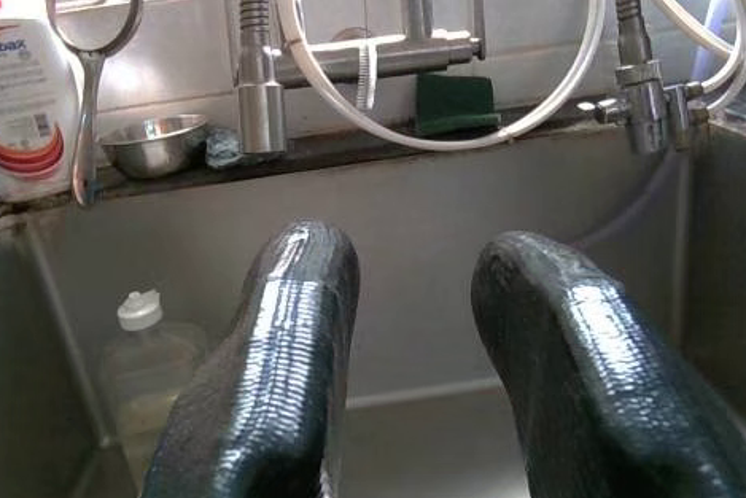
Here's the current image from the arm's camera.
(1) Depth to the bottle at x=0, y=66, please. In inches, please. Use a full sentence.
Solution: The depth of the bottle at x=0, y=66 is 17.5in.
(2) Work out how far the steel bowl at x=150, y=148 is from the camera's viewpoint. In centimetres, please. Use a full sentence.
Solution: The distance from the camera to the steel bowl at x=150, y=148 is 47.1cm.
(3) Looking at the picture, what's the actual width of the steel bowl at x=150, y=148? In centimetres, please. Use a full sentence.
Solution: To grasp the steel bowl at x=150, y=148, the gripper must open about 7.3cm.
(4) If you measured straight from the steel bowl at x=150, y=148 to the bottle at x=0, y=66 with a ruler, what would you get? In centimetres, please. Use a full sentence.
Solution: The segment joining the steel bowl at x=150, y=148 and the bottle at x=0, y=66 has a length of 11.3cm.
